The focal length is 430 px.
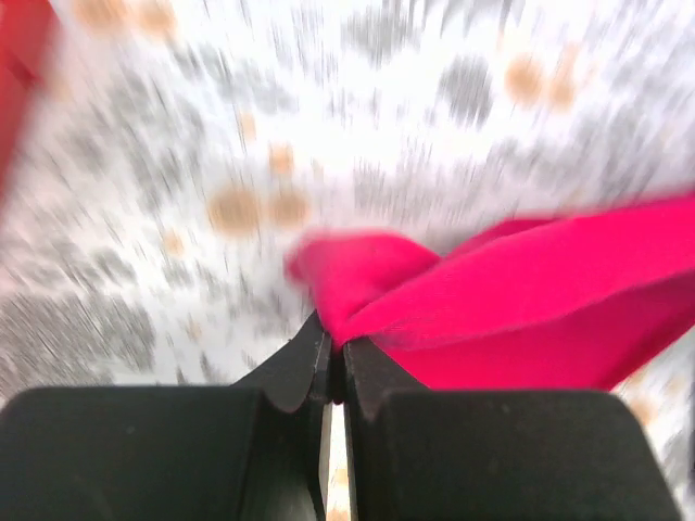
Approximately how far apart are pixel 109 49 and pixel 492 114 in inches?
12.42

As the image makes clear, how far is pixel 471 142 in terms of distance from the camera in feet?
1.215

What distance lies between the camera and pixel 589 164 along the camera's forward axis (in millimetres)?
394

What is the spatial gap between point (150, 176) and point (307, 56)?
0.157 meters

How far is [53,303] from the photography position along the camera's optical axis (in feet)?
0.966

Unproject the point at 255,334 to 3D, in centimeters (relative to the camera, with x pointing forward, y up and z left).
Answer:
(32.2, -5.3, 6.3)

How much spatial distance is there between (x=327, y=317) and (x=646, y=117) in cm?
44.7

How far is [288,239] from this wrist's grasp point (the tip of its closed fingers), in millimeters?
190

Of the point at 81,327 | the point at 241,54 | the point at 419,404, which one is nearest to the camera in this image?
the point at 419,404

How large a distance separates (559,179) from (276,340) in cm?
29.0

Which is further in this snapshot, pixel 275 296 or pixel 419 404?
pixel 275 296

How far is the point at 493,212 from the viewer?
37.0 centimetres

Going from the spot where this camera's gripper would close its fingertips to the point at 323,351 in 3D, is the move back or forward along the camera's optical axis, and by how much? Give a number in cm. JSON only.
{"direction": "back", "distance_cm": 4.8}

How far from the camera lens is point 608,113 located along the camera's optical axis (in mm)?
403

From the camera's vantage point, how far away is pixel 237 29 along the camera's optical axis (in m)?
0.334

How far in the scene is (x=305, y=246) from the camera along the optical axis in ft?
1.086

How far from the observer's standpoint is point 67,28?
308 millimetres

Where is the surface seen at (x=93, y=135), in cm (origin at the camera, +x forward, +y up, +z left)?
(30.7, 9.4, 17.9)

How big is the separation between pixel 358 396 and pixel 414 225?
29.2 centimetres

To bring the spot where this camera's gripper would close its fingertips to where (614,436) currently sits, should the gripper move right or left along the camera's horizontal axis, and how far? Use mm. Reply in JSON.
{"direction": "right", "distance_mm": 22}

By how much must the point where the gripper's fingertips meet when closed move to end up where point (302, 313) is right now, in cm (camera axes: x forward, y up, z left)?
(18.1, -2.0, 2.7)

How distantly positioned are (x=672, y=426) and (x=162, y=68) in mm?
544

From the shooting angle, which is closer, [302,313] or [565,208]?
[302,313]

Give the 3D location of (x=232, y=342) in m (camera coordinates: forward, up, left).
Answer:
(0.318, -0.058, 0.079)

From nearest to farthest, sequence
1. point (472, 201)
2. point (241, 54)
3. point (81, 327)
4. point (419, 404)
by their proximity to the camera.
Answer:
point (419, 404)
point (81, 327)
point (241, 54)
point (472, 201)

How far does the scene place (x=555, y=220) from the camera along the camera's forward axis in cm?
38.4

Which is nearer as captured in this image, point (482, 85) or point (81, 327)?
point (81, 327)
